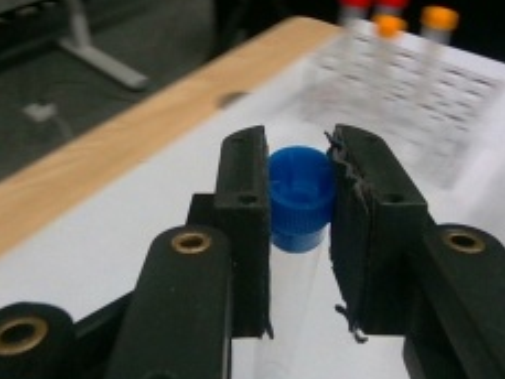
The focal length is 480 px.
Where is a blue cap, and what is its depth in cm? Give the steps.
Location: (301, 166)
Edge pixels: (302, 146), (302, 252)
Size in pixels = 252 - 146 = 106 px
True size ≈ 2.2 cm
Distance = focal length · true size / size in pixels = 480 · 2.2 / 106 = 10.0 cm
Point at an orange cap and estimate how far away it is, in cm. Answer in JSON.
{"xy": [439, 18], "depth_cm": 39.8}
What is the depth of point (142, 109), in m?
0.532
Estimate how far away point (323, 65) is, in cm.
43.6
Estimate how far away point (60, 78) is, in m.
1.713
